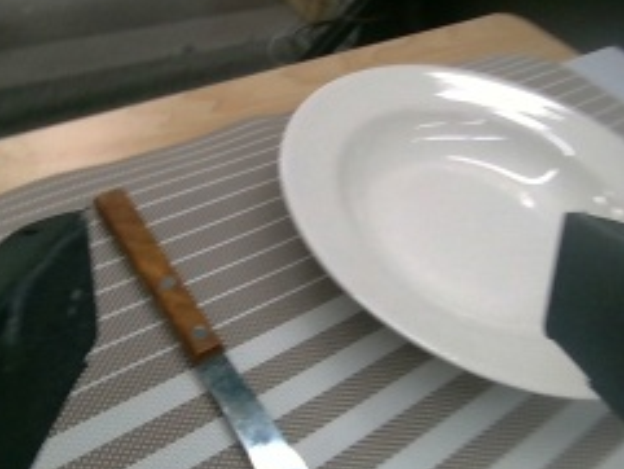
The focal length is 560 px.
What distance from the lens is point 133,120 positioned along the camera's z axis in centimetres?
34.4

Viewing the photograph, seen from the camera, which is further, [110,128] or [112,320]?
[110,128]

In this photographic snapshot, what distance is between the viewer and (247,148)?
1.079ft

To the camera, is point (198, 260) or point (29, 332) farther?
point (198, 260)

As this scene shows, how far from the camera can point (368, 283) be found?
238 millimetres

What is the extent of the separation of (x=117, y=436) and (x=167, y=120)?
21.0cm

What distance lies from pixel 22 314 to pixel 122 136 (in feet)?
0.92

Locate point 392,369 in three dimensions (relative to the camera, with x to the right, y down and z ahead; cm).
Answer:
(3.4, 5.8, 24.6)

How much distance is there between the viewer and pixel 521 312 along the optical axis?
10.70 inches

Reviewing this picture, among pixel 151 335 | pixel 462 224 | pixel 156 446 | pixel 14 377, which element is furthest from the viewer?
pixel 462 224

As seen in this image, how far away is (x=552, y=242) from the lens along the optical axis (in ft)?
1.01

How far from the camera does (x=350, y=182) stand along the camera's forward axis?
0.981ft

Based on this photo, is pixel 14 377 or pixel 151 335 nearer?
pixel 14 377

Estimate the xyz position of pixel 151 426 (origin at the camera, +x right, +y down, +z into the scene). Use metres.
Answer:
(-0.060, 0.072, 0.206)

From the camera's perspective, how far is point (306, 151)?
28.5cm

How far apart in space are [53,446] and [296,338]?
105mm

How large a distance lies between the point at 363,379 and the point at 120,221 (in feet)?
0.43

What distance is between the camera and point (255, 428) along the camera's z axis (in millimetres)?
213

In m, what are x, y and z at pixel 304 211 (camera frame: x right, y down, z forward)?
(-0.004, -0.011, 0.256)

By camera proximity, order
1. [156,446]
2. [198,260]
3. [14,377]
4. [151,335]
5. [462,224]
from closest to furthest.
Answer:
[14,377]
[156,446]
[151,335]
[198,260]
[462,224]

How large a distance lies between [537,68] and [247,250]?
0.33 metres

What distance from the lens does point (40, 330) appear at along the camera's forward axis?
0.07 meters

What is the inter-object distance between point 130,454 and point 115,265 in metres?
0.09
